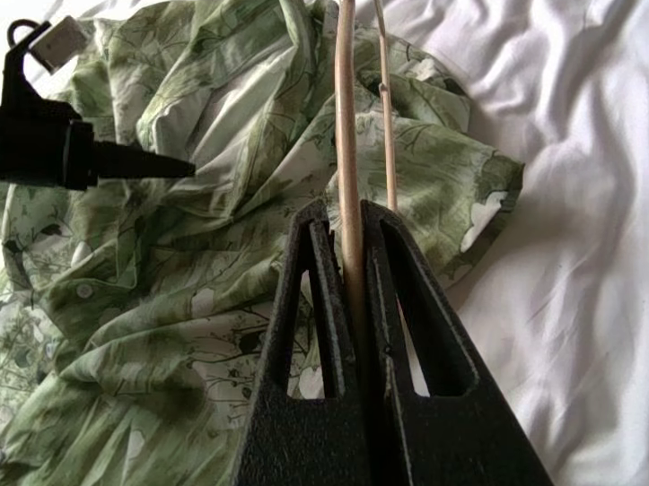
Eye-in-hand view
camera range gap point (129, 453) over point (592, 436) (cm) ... 11.0
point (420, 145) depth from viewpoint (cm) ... 39.2
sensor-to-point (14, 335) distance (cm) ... 52.0
